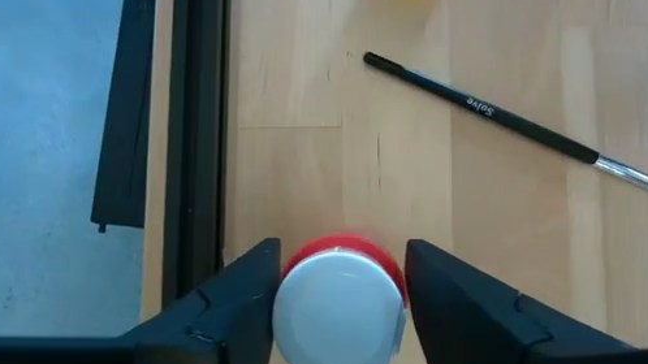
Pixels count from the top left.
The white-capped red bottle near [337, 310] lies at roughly 82 mm from the camera.
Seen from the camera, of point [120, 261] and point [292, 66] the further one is point [120, 261].
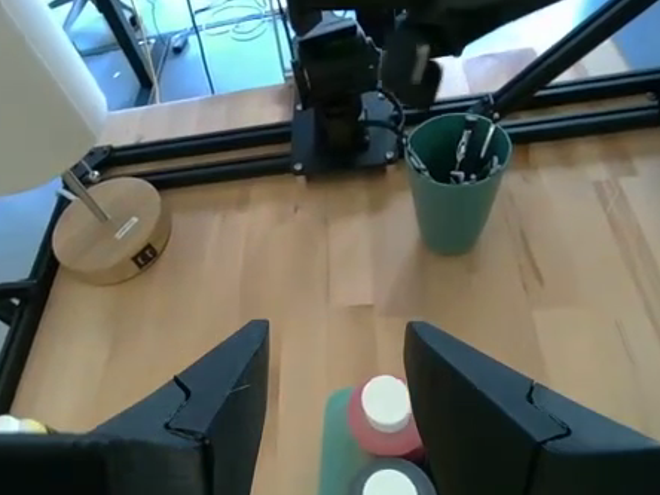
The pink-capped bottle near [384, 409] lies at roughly 262 mm from the camera.
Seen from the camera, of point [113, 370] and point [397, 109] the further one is point [397, 109].
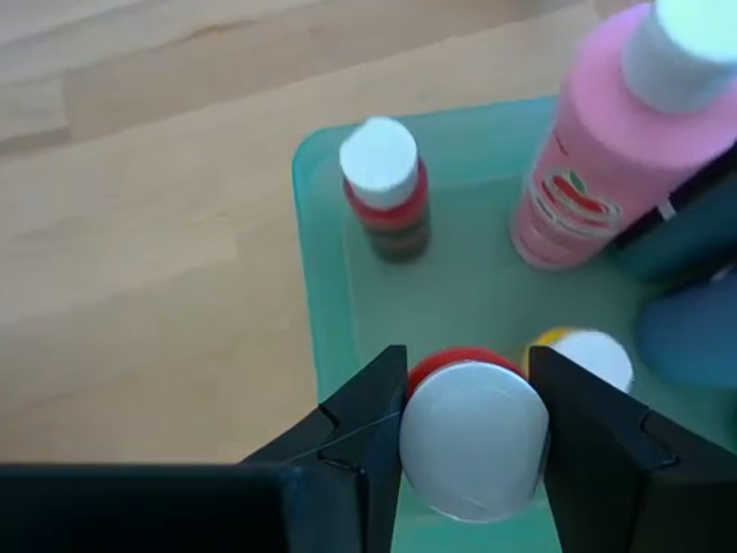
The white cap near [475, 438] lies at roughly 82 mm from the camera.
